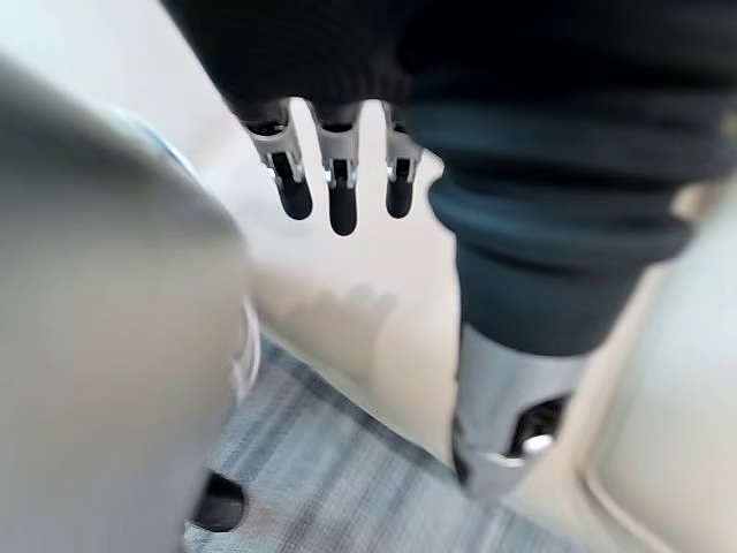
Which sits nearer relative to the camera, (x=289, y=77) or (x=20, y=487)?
(x=289, y=77)

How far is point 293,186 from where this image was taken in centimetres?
15.2

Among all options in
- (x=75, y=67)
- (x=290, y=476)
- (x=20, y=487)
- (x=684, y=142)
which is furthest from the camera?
(x=290, y=476)

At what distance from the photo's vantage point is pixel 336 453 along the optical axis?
1.865ft

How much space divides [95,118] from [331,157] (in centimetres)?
14.9

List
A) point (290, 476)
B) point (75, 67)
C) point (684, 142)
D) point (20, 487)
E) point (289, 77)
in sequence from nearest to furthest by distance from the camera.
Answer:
point (684, 142) → point (289, 77) → point (20, 487) → point (75, 67) → point (290, 476)

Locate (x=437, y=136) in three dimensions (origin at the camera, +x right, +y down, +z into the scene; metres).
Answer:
(0.009, -0.024, 0.056)

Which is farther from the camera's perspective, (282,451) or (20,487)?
(282,451)

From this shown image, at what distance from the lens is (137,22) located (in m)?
0.182

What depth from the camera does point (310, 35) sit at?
53 mm

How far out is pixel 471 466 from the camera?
0.272 feet

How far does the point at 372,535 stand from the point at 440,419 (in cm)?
43.1

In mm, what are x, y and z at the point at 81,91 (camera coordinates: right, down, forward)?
(-162, -105, 188)

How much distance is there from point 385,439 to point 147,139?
0.549 meters

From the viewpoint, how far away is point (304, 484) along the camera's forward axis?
54.3 cm

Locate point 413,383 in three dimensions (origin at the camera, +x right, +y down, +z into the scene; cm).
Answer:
(2.6, 7.2, 25.5)

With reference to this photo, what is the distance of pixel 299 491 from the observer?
0.540 meters

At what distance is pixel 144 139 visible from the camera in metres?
0.205

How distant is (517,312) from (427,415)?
0.755ft

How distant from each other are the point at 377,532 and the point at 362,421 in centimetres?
17.8

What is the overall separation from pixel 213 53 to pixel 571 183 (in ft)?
0.206

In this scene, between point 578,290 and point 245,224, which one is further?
point 245,224

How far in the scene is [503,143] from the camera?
0.162 feet
